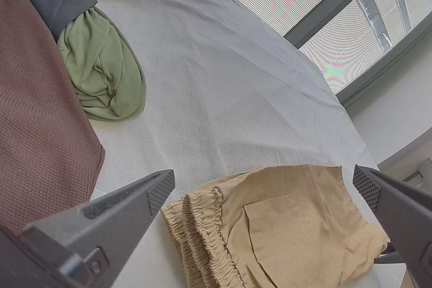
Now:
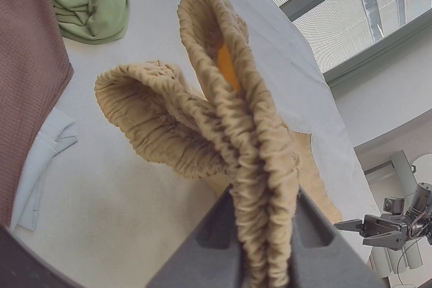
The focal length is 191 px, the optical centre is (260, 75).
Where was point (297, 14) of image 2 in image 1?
[302, 40]
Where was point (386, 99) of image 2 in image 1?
[404, 109]
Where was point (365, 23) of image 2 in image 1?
[371, 34]
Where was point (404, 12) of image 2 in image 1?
[407, 16]
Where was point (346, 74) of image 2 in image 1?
[361, 90]
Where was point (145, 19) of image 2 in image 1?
[160, 87]
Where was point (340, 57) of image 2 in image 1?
[351, 75]
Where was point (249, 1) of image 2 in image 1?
[254, 40]
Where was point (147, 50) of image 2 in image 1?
[166, 117]
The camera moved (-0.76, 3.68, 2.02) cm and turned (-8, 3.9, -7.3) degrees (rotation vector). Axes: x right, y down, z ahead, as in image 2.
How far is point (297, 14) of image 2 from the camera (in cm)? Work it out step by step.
Same point in image 1: (302, 40)
Lens distortion: small
Without the rotation = (302, 40) rotated by (8, -3.9, 7.3) degrees = (296, 17)
Disparity in y = 17 - 14 = 3 px, too small to triangulate
Estimated depth ≈ 145.5 cm
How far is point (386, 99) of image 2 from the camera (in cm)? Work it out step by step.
Same point in image 1: (404, 109)
Lens distortion: too large to triangulate
Estimated depth ≈ 177.1 cm
